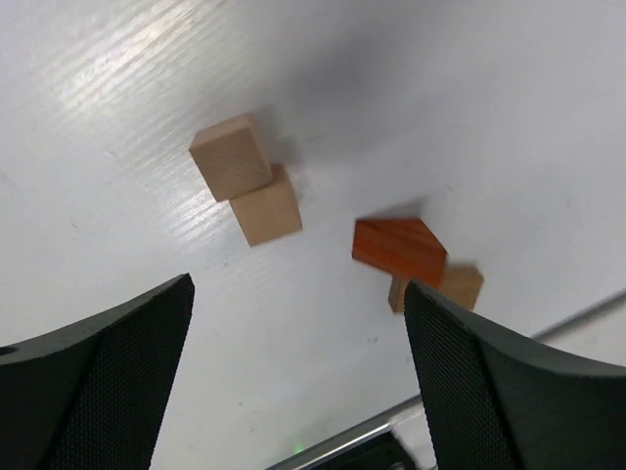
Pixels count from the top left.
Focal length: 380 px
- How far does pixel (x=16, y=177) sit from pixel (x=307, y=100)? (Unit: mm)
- ~160 millimeters
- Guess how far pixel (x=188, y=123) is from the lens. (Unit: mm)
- ~199 millimeters
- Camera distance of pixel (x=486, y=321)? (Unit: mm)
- ~100 millimeters
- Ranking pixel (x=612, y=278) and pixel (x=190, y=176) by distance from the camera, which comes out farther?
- Pixel (x=612, y=278)
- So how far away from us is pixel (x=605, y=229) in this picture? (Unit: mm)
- ~266 millimeters
